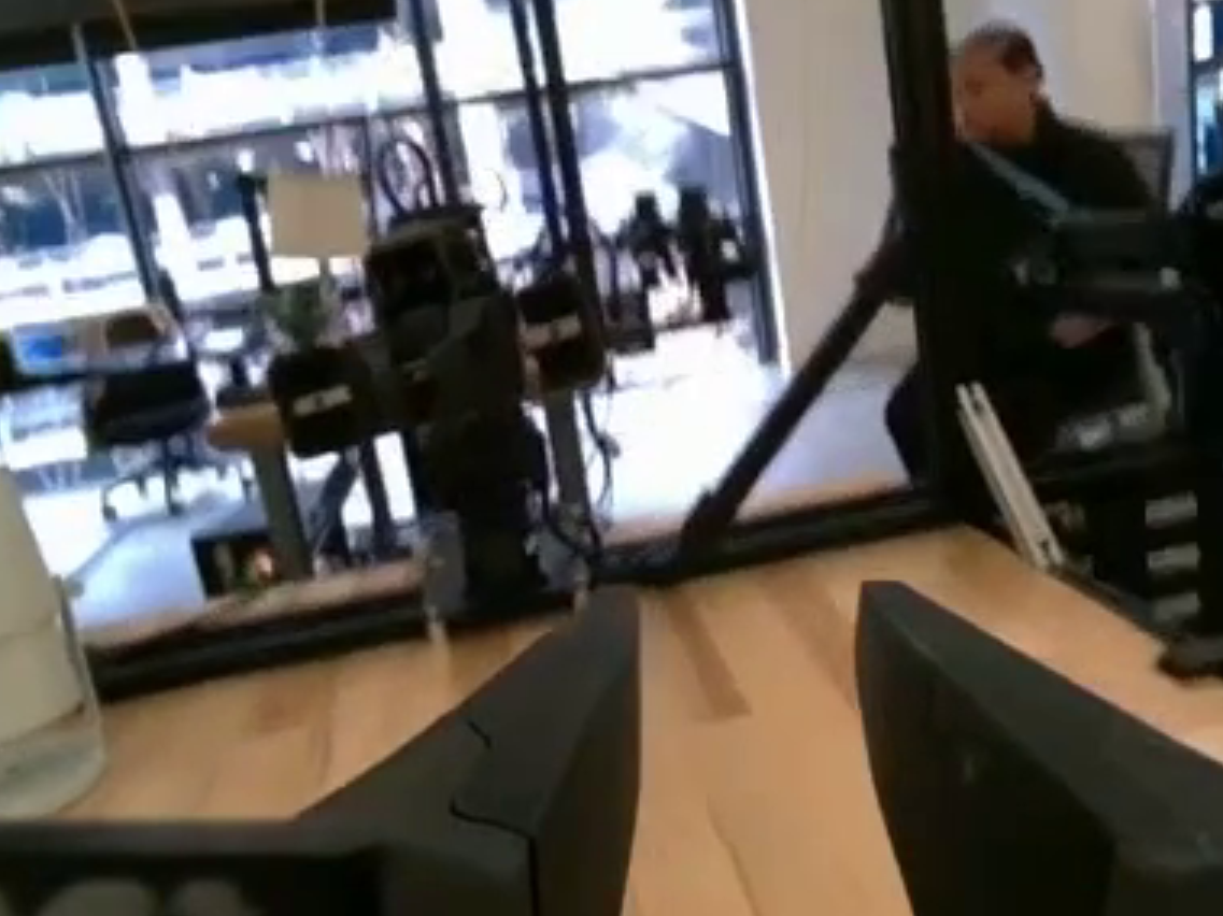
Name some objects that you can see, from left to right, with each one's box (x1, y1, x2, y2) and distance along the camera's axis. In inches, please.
- black office chair: [84, 306, 245, 519], 150.8 in
- black office chair: [1062, 129, 1175, 448], 35.0 in

